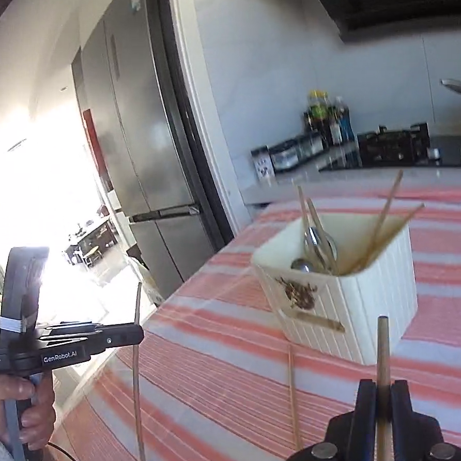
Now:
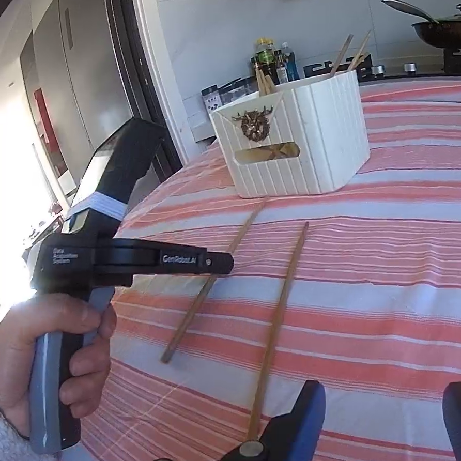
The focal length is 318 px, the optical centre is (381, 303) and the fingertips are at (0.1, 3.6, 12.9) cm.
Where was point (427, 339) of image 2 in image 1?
out of view
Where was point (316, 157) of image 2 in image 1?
[361, 340]
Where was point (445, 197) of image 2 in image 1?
out of view
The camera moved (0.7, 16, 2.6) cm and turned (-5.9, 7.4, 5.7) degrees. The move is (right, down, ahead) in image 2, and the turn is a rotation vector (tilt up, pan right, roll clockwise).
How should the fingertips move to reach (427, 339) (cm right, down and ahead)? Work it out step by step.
In image 1: out of view, so can't triangulate
Depth ≈ 18.2 cm
Right of the camera = (x - centre x) × depth / focal length = (427 - 381) × 18.2 / 318 = 2.6 cm
Down from the camera = (y - centre y) × depth / focal length = (339 - 303) × 18.2 / 318 = 2.1 cm
From the fingertips = (right, down, depth) - fingertips = (2.6, 2.1, 18.2) - (0.1, 3.6, 12.9) = (2.5, -1.5, 5.3) cm
Would closing now pinch that exact spot? no
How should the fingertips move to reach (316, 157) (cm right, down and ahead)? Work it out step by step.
In image 1: (361, 340)
Lens distortion: too large to triangulate
Depth ≈ 30.2 cm
Right of the camera ≈ -6.7 cm
Down from the camera ≈ -15.2 cm
From the fingertips = (right, down, depth) - fingertips = (-6.7, -15.2, 30.2) - (0.1, 3.6, 12.9) = (-6.8, -18.8, 17.3) cm
Would closing now pinch that exact spot? no
